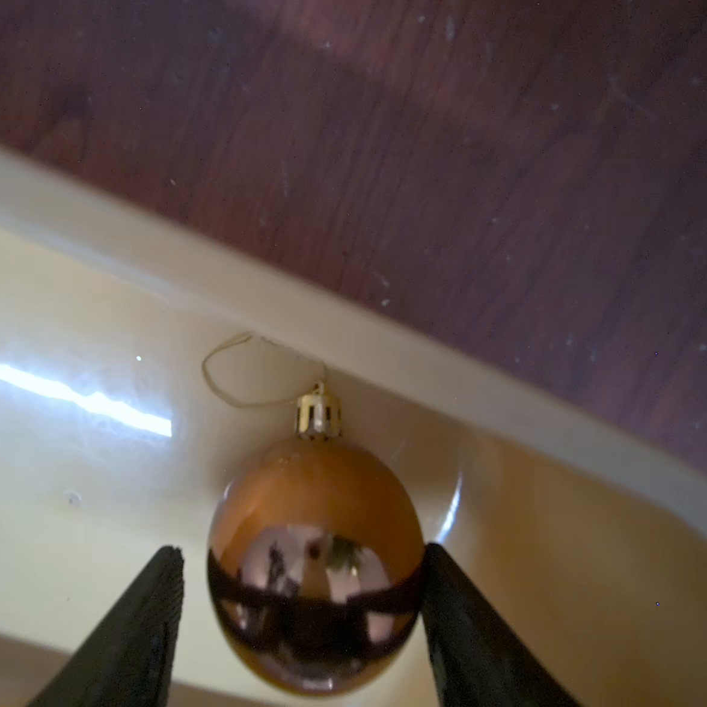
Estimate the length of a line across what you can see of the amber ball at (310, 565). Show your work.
Physical size ~ 4.3 cm
Edge pixels: (208, 560), (420, 572)
Apparent size = sqrt((420 - 208)**2 + (572 - 560)**2) = 212 px
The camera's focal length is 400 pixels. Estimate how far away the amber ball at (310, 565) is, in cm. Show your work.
Distance = focal length * physical size / apparent size = 400 * 4.3 / 212 = 8.1 cm
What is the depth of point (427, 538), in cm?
12.3
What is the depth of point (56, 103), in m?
0.089
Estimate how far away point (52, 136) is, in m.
0.091
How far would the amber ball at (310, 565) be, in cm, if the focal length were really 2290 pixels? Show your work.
Distance = focal length * physical size / apparent size = 2290 * 4.3 / 212 = 46.4 cm
